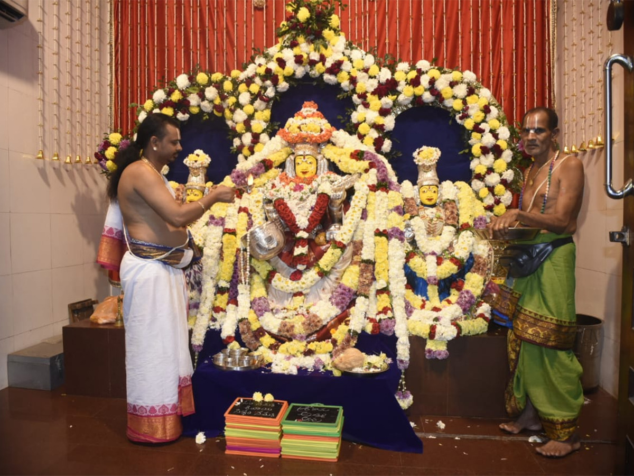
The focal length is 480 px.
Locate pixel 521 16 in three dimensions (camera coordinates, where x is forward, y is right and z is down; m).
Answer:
(5.38, 2.28, -2.47)

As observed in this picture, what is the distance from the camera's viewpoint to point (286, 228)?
441cm

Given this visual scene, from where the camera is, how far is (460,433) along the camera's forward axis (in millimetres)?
3523

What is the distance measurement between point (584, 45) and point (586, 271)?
2.23 metres

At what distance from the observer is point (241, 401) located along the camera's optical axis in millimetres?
3402

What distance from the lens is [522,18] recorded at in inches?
212

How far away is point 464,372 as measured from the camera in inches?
151

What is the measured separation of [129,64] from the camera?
5988mm

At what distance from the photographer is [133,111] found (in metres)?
6.05

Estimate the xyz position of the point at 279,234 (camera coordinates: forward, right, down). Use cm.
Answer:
(420, -33, -3)

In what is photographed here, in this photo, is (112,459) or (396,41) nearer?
(112,459)

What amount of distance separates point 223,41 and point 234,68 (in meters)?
0.35

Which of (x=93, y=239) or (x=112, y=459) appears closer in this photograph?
(x=112, y=459)

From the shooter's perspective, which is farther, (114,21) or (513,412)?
(114,21)

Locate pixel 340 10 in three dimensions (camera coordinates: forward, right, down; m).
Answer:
(5.58, 0.27, -2.62)

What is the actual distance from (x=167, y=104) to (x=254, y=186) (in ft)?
5.11

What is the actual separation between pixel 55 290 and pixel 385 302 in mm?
3433

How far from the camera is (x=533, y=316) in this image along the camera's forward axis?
3.32m

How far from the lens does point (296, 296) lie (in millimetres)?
4293

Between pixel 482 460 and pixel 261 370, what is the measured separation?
1.64 metres

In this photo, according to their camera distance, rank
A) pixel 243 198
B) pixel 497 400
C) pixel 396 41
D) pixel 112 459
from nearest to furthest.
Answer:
1. pixel 112 459
2. pixel 497 400
3. pixel 243 198
4. pixel 396 41

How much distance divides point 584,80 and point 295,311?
11.8 ft

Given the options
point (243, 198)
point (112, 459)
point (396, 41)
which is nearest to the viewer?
point (112, 459)
